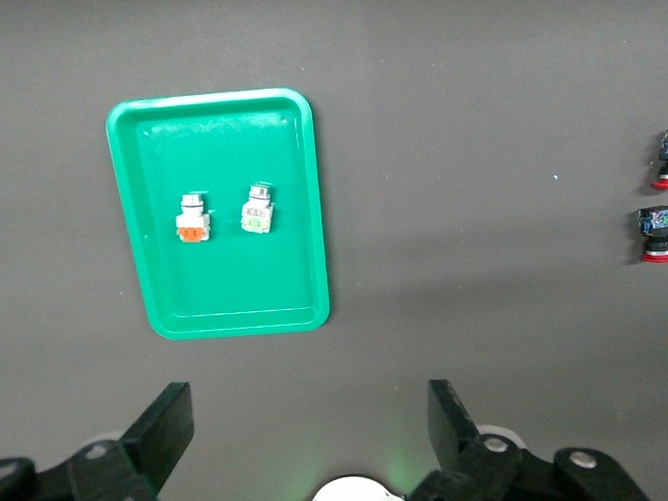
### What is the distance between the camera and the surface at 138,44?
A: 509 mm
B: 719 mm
A: 509 mm

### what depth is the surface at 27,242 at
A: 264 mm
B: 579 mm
B: 579 mm

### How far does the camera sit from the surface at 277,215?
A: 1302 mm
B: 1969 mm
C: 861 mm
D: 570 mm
D: 570 mm

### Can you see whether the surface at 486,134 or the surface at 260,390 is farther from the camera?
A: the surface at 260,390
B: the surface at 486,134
A: the surface at 260,390

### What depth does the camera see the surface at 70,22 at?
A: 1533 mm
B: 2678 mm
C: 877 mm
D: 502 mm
D: 502 mm

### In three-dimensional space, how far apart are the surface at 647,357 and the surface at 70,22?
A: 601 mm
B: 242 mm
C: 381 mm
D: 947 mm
D: 947 mm

